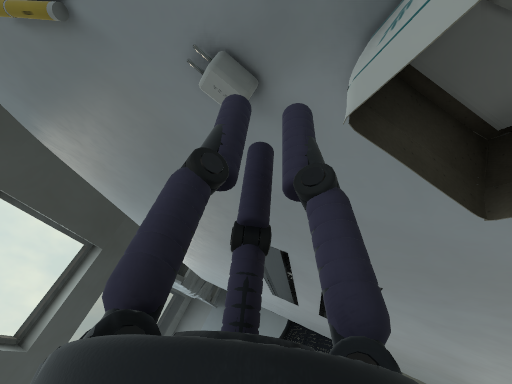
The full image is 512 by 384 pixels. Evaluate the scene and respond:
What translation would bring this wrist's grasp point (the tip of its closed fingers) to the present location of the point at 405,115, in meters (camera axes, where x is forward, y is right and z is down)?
(0.053, 0.093, -0.026)

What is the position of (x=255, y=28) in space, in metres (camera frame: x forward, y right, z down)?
(0.207, 0.000, -0.122)

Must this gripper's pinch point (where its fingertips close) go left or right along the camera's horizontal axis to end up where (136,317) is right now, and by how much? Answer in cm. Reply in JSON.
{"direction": "left", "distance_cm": 2.7}

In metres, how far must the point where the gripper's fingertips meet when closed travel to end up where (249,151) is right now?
0.016

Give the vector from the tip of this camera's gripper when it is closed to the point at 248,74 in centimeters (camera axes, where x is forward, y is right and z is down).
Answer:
(11.2, -1.0, -7.7)

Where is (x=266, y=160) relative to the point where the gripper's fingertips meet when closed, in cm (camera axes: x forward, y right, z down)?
(0.7, 0.2, 0.8)

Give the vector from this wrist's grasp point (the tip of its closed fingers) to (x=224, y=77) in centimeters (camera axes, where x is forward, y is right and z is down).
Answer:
(10.2, -2.9, -7.1)

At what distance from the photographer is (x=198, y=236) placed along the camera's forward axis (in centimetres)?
85.7

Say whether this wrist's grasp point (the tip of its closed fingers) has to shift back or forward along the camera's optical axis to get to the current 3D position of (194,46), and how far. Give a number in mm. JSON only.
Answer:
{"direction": "forward", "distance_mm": 101}

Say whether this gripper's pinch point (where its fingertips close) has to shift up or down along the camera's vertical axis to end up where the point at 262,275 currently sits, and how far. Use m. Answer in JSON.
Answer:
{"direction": "down", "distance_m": 0.057}

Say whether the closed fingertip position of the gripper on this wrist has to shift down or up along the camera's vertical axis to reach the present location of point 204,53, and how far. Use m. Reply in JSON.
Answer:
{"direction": "up", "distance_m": 0.091}

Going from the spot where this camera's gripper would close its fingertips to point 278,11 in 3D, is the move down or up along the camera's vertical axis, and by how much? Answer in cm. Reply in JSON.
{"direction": "up", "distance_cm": 9.9}

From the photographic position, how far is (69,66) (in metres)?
0.364

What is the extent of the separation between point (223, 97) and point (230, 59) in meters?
0.032

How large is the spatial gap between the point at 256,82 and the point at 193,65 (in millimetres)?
58

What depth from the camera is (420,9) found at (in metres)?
0.119

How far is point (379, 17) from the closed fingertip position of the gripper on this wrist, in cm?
11.4

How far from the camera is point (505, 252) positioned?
296 millimetres

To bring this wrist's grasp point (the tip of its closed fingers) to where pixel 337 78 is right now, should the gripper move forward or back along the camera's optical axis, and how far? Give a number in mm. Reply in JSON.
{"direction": "forward", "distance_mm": 85}

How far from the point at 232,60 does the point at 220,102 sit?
0.038 metres
